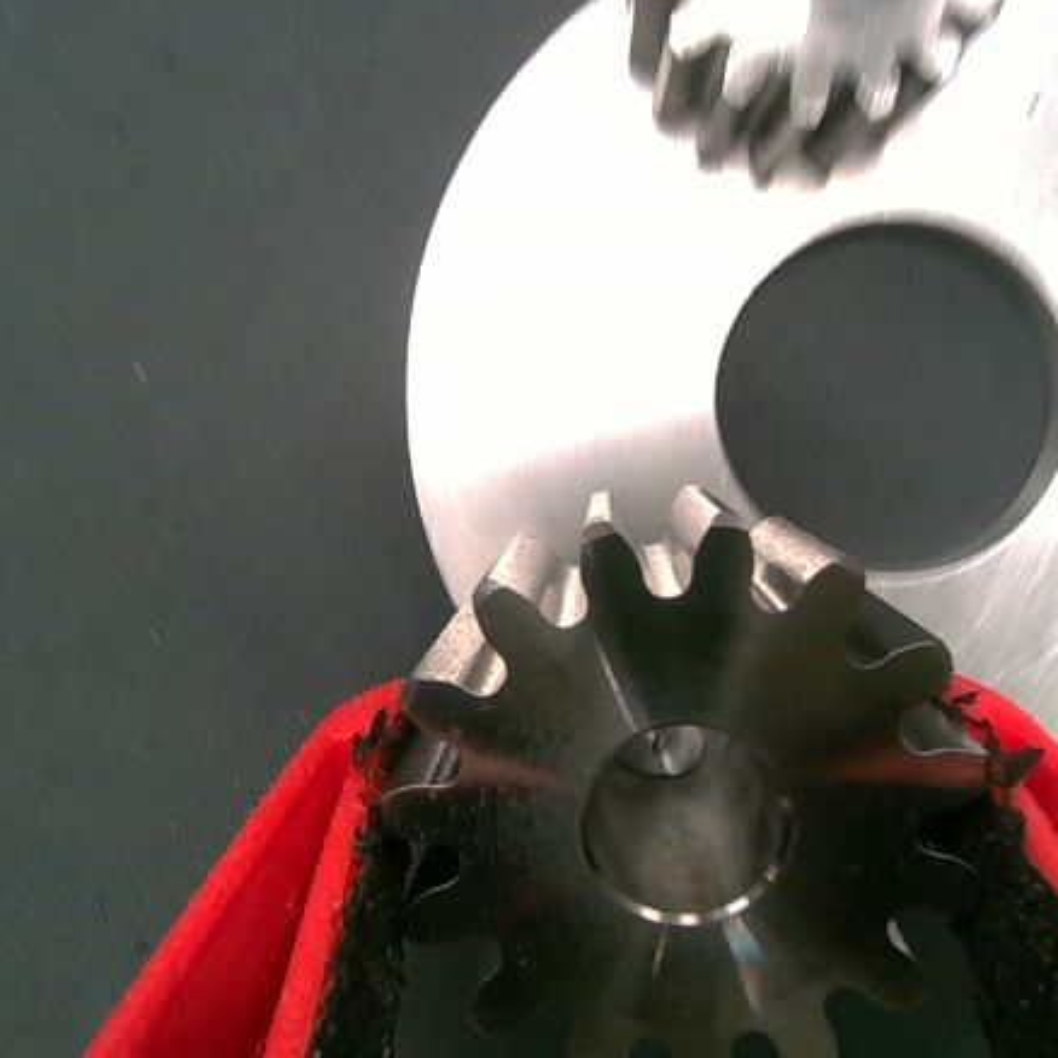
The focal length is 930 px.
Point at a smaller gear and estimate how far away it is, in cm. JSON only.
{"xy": [798, 20], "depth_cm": 10.3}
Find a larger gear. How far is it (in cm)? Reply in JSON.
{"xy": [728, 822], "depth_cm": 7.8}
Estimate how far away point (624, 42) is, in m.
0.127
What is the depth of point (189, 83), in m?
0.134
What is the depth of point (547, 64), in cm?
12.8
